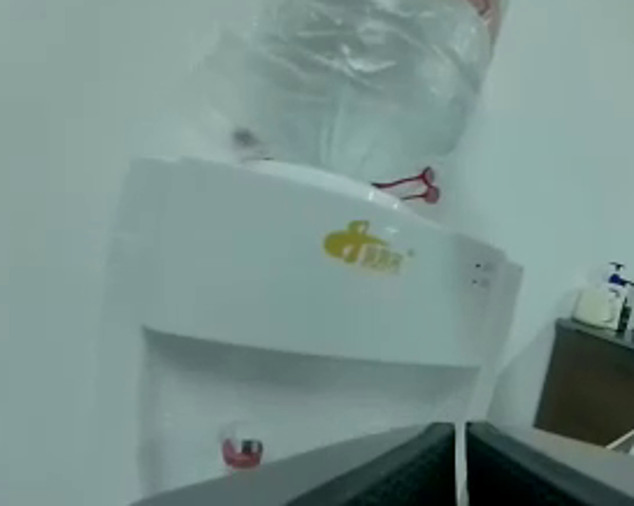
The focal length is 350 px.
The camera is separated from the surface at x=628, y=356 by 472 mm.
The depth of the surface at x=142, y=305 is 214 mm.
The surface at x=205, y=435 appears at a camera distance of 238 mm.
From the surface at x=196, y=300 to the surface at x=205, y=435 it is 97 mm.
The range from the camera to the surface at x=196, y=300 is 217 mm.
